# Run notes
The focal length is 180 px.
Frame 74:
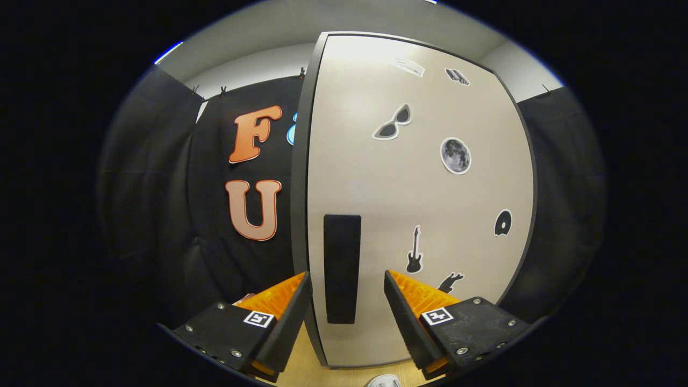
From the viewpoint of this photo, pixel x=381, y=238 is 17 cm away.
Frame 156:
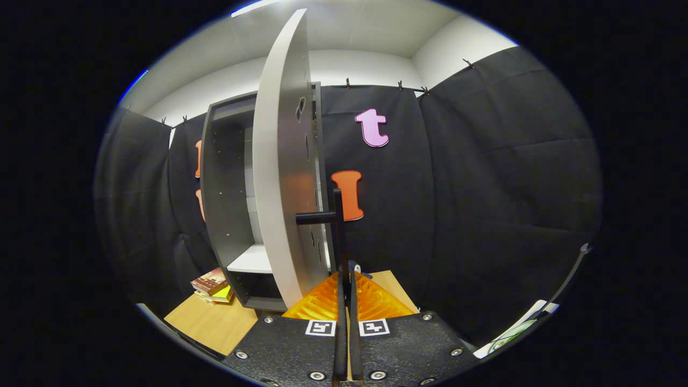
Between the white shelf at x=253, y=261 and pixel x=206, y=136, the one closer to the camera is pixel x=206, y=136.
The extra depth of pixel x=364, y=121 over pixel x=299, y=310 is 83 cm.
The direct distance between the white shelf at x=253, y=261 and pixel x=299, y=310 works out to 56 cm.
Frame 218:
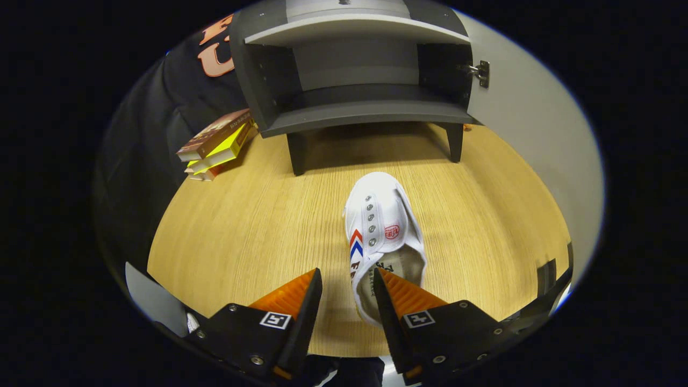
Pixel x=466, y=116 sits 22 cm from the camera.
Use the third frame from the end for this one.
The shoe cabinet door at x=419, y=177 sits 17 cm from the camera.
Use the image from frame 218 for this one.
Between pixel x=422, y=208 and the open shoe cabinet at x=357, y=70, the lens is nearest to pixel x=422, y=208.
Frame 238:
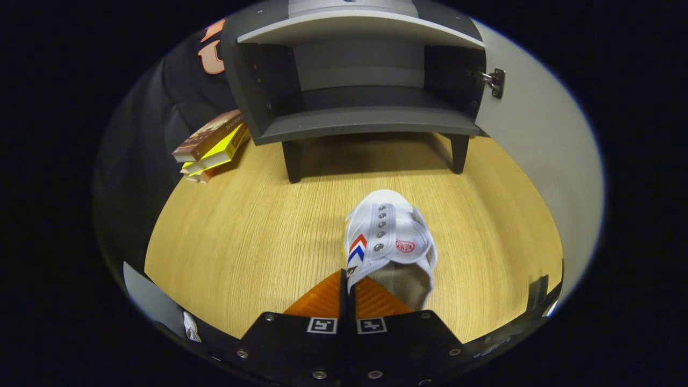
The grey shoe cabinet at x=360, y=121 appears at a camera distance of 22 cm.
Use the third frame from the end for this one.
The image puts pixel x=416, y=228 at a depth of 94 cm.
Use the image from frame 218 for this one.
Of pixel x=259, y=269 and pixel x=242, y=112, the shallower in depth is pixel x=259, y=269.
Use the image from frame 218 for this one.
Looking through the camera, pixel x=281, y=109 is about 28 cm away.
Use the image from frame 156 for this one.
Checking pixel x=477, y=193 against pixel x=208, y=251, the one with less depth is pixel x=477, y=193.
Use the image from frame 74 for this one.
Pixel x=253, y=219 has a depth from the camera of 72 cm.
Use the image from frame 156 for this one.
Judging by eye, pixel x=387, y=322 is 6 cm from the camera.
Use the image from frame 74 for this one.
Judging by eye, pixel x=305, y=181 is 16 cm from the camera.
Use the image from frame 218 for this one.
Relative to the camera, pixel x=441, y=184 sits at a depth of 29 cm.
